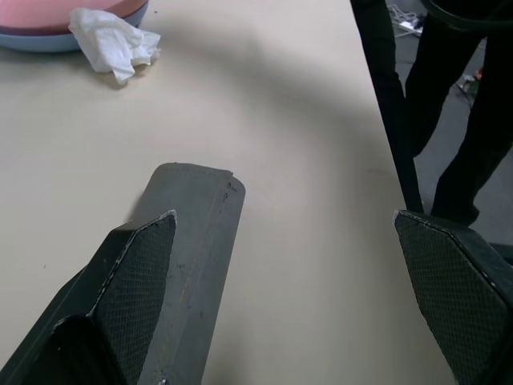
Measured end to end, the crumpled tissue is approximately three inches.
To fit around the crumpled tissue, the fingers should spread two inches.
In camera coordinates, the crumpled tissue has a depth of eleven inches.
